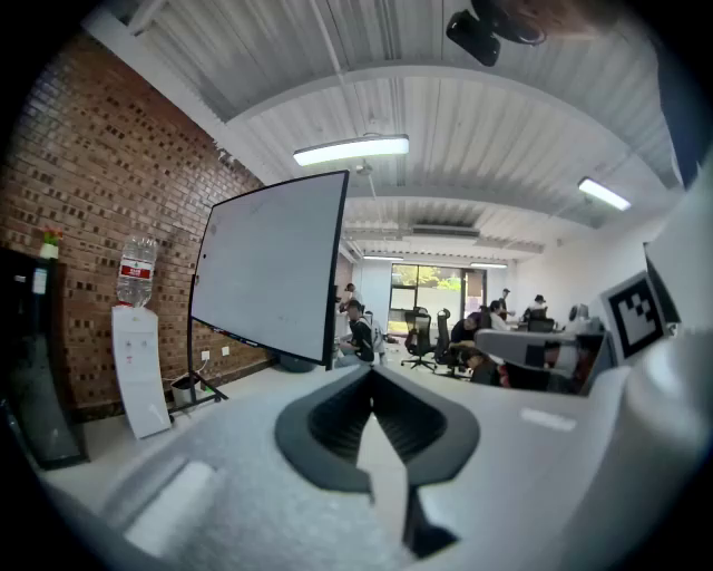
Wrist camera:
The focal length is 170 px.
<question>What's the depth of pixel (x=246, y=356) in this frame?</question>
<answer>Roughly 1.51 meters.</answer>
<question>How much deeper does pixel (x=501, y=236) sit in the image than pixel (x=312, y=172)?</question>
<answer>Estimated 0.93 meters.</answer>
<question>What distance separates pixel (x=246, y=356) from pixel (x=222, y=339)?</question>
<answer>Just about 0.39 meters.</answer>
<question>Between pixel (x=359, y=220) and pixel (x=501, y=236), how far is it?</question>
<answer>Around 2.94 meters.</answer>
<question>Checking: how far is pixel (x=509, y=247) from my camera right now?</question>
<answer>It's about 2.92 meters away.</answer>
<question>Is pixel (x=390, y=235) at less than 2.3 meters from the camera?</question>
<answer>no</answer>
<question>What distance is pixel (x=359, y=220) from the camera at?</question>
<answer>Around 3.02 meters.</answer>
